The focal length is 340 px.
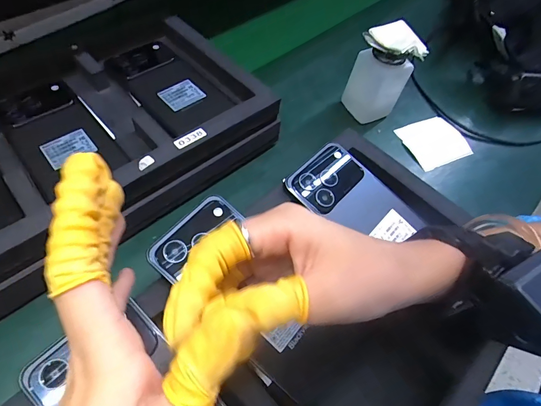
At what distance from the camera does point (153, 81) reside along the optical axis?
1.254ft

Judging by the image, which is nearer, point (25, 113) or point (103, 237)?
point (103, 237)

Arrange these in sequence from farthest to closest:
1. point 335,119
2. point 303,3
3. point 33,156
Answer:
point 303,3
point 335,119
point 33,156

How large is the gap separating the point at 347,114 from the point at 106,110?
11.54 inches

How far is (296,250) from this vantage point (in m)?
0.155

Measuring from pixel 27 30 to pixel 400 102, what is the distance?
0.530 metres

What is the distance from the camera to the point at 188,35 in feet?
1.311

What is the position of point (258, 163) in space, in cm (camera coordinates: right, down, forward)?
(-1.5, -4.8, 40.5)

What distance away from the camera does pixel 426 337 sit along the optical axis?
255 mm

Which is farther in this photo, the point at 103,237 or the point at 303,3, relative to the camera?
the point at 303,3

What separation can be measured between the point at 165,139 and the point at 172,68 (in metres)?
0.127

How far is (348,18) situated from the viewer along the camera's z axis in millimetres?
604

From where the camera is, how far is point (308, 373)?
0.254m

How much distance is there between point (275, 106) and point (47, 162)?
0.227 meters

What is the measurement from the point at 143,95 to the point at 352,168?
237 mm

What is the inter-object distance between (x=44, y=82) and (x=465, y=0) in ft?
1.922

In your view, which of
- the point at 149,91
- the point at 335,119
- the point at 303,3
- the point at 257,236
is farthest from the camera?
the point at 303,3

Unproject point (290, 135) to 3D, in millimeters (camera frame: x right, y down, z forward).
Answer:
(25, -84, 422)

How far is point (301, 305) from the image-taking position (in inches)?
5.37

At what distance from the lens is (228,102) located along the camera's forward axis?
1.204 ft

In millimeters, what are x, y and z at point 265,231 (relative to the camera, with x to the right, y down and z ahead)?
(-2, 13, 153)

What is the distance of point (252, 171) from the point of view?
39.8cm

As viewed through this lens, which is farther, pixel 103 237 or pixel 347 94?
pixel 347 94
